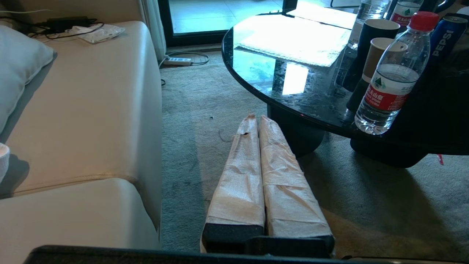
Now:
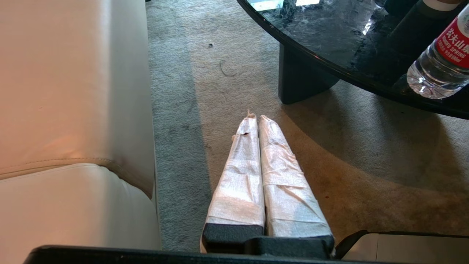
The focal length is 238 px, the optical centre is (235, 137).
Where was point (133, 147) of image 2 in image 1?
[150, 178]
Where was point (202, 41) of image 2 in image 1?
[204, 115]
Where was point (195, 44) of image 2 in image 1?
[198, 117]
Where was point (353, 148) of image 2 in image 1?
[339, 200]
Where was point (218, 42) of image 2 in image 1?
[217, 116]
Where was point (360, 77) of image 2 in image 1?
[323, 122]
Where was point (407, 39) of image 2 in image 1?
[354, 100]
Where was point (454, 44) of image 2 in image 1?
[372, 95]
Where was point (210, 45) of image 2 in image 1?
[211, 118]
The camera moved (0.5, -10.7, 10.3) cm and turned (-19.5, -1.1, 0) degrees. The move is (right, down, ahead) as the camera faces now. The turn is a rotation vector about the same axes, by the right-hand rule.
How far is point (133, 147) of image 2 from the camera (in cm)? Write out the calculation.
In image 1: (150, 178)
Lens distortion: small
With the camera's turn undone = (150, 178) rotated by (19.5, 1.1, 0) degrees = (155, 96)
Disparity in y = 96 - 147 = -51 px
Pixels from centre = 96 - 137 = -41 px
Depth = (focal length · move down - pixels from centre · move ahead) / disparity = (238 · (-10.7) - (-41) · 10.3) / (-51) = (-2546.6 - (-422.3)) / (-51) = -2124.3 / (-51) = 41.7 cm
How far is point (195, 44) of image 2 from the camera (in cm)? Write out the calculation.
In image 1: (198, 117)
Lens distortion: small
With the camera's turn undone = (198, 117) rotated by (19.5, 1.1, 0) degrees = (199, 30)
Disparity in y = 30 - 44 = -14 px
Pixels from centre = 30 - 137 = -107 px
Depth = (focal length · move down - pixels from centre · move ahead) / disparity = (238 · (-10.7) - (-107) · 10.3) / (-14) = (-2546.6 - (-1102.1)) / (-14) = -1444.5 / (-14) = 103.2 cm
